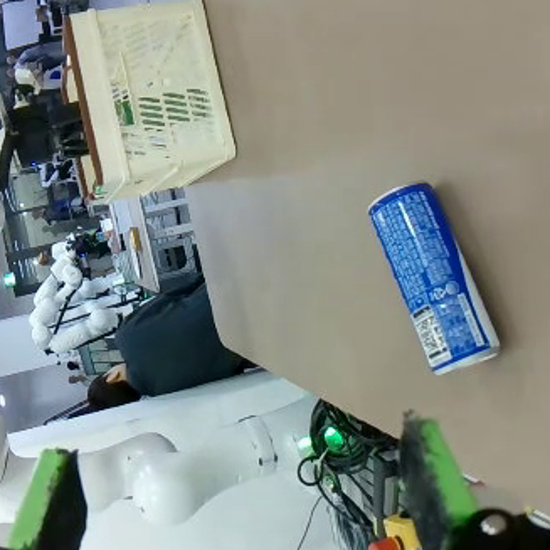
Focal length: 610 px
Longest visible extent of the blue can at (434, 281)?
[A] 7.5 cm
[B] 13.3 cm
B

